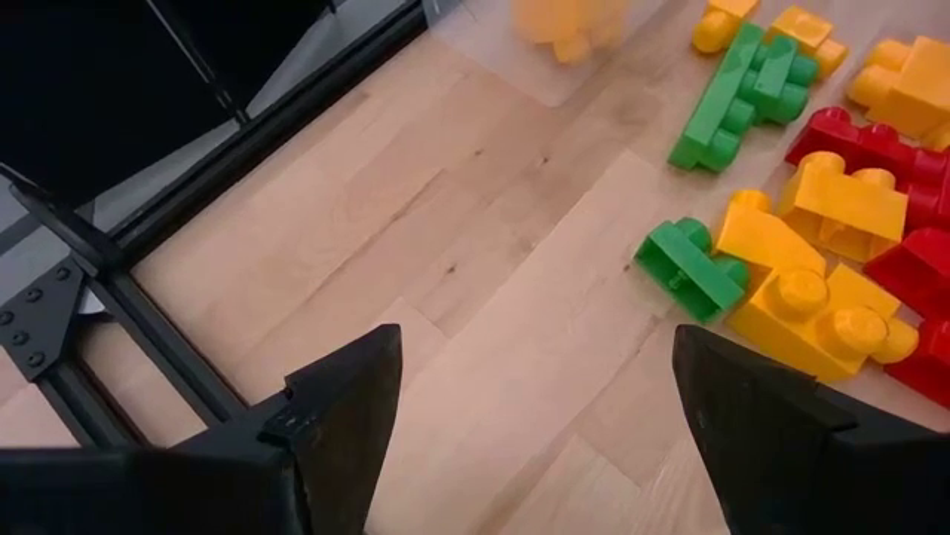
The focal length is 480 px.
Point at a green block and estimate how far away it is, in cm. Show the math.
Position in the image: (704, 281)
Edges: (655, 229), (733, 305)
Apparent span = √((733 - 655)² + (305 - 229)²) = 109 px
Actual span ≈ 6.3 cm
Distance from the camera = focal length · actual span / apparent span = 480 · 6.3 / 109 = 27.7 cm
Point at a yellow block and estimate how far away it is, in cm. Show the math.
Position in the image: (846, 210)
Edges: (830, 250), (856, 173)
Apparent span = √((856 - 830)² + (250 - 173)²) = 81 px
Actual span ≈ 5.3 cm
Distance from the camera = focal length · actual span / apparent span = 480 · 5.3 / 81 = 31.4 cm
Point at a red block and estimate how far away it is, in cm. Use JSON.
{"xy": [922, 370], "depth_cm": 27.3}
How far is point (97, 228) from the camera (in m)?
0.326
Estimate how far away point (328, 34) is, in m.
1.655
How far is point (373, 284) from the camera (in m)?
0.327
